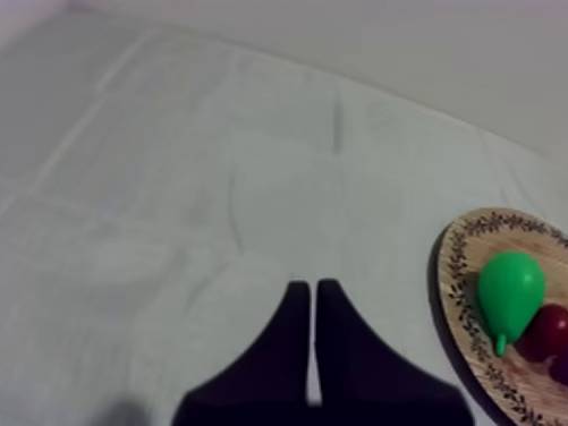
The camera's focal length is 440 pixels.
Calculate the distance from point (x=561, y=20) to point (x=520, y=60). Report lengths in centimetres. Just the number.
9.6
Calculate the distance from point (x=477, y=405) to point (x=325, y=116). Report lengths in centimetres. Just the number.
38.6
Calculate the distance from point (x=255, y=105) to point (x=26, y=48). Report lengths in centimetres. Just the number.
34.6
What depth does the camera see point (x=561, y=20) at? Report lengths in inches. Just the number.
20.1
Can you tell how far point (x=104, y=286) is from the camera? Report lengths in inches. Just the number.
12.4
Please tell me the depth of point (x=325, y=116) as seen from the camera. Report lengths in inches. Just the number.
21.6
